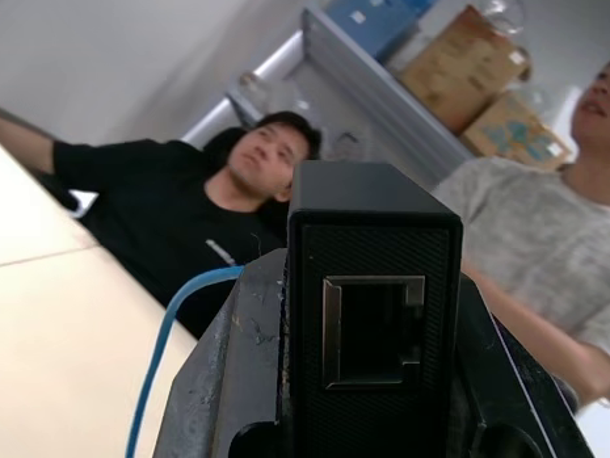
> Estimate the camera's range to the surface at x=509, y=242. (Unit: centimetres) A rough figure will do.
96 centimetres
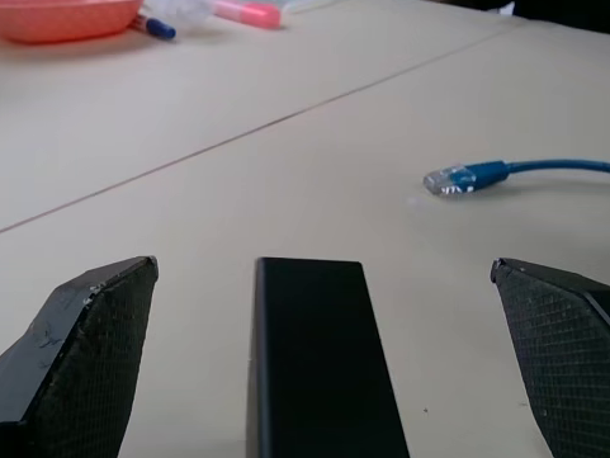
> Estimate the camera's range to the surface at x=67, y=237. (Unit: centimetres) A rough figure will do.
21 centimetres
